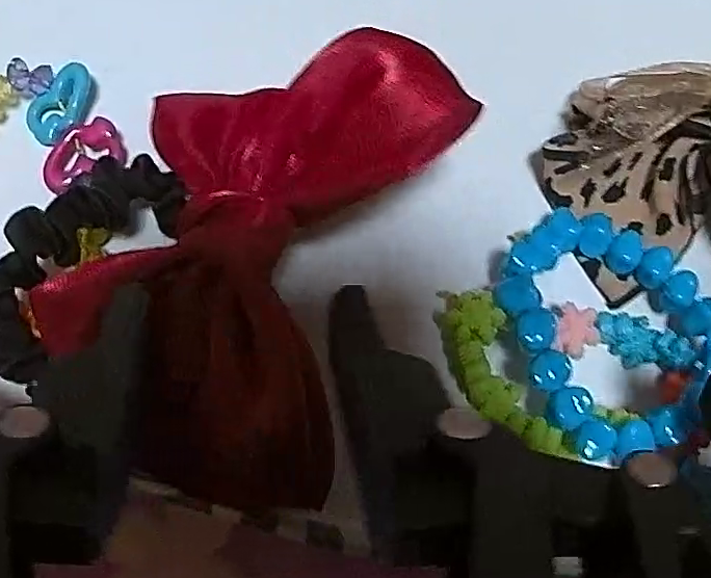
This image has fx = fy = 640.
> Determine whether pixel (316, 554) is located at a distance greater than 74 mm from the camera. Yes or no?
Yes.
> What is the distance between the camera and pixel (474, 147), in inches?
6.6 in.
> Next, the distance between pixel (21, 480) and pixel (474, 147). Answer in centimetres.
13.6 cm.
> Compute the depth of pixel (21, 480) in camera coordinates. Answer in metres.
0.072 m.
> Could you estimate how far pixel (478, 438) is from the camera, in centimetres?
8.5 cm.
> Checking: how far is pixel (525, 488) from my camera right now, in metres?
0.077 m.
